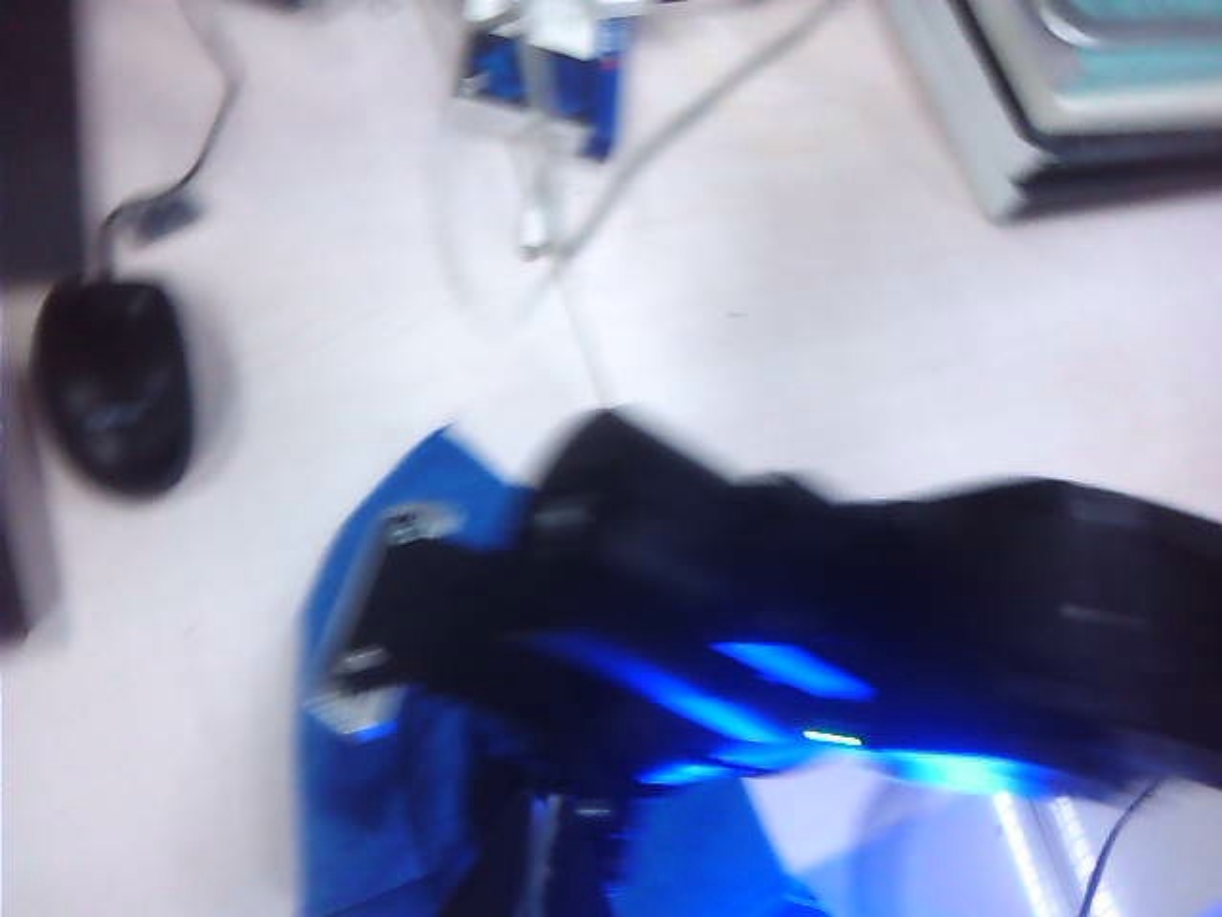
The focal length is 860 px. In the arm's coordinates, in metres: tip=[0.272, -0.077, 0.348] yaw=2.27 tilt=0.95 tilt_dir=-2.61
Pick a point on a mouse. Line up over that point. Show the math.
Mouse: pixel (117, 383)
Going straight down, the gripper lands at: (431, 840)
Offset right in the image ≈ -0.153 m
Offset up in the image ≈ 0.177 m
Image right, in the arm's axes = (cos(yaw), sin(yaw)) = (cos(2.27), sin(2.27)) = (-0.644, 0.765)
Image up, in the arm's axes = (-sin(yaw), cos(yaw)) = (-0.765, -0.644)
Move = offset right × image right + offset up × image up = -0.153 × (-0.644, 0.765) + 0.177 × (-0.765, -0.644) = (-0.037, -0.231) m
Target = tip + move = (0.272, -0.077) + (-0.037, -0.231) = (0.235, -0.308) m
Distance to move = √((-0.037)² + (-0.231)²) = 0.234 m
Lined up before moving (within 0.02 m)? 0.234 ≥ 0.02, so no
